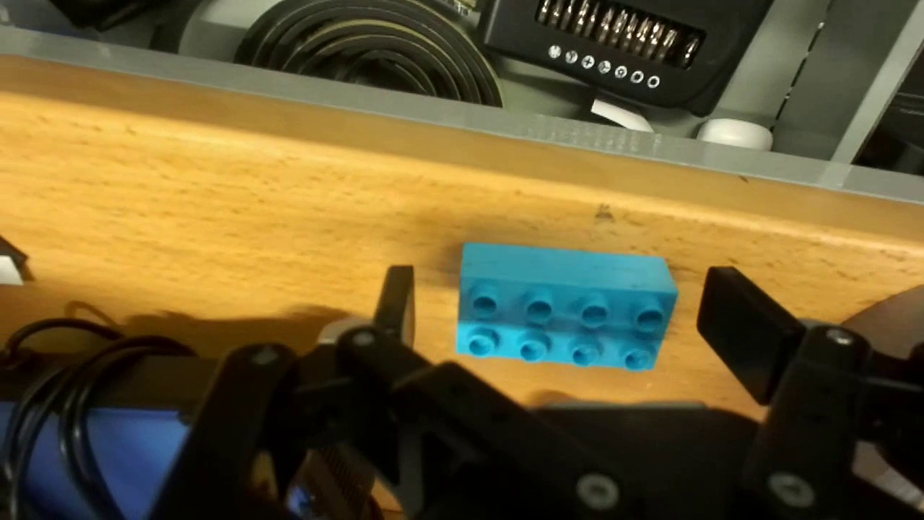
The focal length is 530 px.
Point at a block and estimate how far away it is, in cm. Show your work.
Location: (559, 305)
Endpoints: (459, 298), (670, 316)
Apparent size = √((670 - 459)² + (316 - 298)²) = 212 px
Real size ≈ 6.6 cm
Depth = focal length · real size / apparent size = 530 · 6.6 / 212 = 16.5 cm
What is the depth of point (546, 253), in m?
0.18
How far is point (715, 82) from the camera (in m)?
0.29
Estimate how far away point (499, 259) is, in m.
0.17
